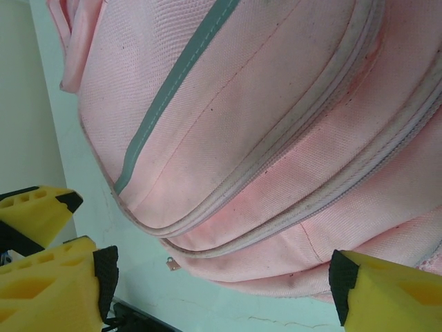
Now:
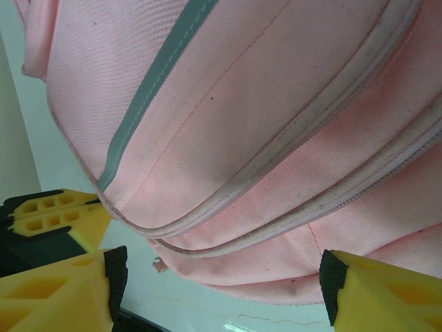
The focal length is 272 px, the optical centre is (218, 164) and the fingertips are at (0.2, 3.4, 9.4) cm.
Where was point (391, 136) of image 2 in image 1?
[364, 145]
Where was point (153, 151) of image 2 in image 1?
[163, 155]
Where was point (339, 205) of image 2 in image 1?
[324, 206]
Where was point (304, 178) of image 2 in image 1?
[294, 181]
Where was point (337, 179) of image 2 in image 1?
[321, 182]
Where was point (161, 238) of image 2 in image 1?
[167, 238]
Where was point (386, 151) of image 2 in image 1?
[360, 157]
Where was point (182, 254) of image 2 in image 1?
[188, 255]
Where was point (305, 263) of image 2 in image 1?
[301, 259]
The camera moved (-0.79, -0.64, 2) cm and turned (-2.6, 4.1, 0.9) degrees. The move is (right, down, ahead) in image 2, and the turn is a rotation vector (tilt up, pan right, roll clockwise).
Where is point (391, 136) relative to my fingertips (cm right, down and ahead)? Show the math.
Match in image 1: (364, 145)
Lens distortion: small
Corrected for the turn = (364, 145) rotated by (2.6, -4.1, -0.9) degrees = (340, 131)
Disparity in x = 340 - 391 = -51 px
Pixels from centre = 340 - 218 = 122 px
Depth = (focal length * move right - pixels from centre * move ahead) / disparity = (272 * (-0.79) - 122 * 2) / (-51) = (-214.88 - 244) / (-51) = -458.88 / (-51) = 9.0 cm
Right of the camera = (x - centre x) * depth / focal length = (391 - 218) * 9.0 / 272 = 5.7 cm
Down from the camera = (y - centre y) * depth / focal length = (136 - 164) * 9.0 / 272 = -0.9 cm
Offset = (right, down, depth) - fingertips = (5.7, -0.9, 9.0) - (0.2, 3.4, 9.4) = (5.5, -4.3, -0.4) cm
Between the fingers? no
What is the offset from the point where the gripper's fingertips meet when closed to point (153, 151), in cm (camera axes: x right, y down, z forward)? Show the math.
Match in image 1: (163, 155)
Lens distortion: too large to triangulate
Estimated depth ≈ 14.5 cm
Right of the camera = (x - centre x) * depth / focal length = (153 - 218) * 14.5 / 272 = -3.5 cm
Down from the camera = (y - centre y) * depth / focal length = (151 - 164) * 14.5 / 272 = -0.7 cm
Offset = (right, down, depth) - fingertips = (-3.5, -0.7, 14.5) - (0.2, 3.4, 9.4) = (-3.7, -4.1, 5.1) cm
Between the fingers? no
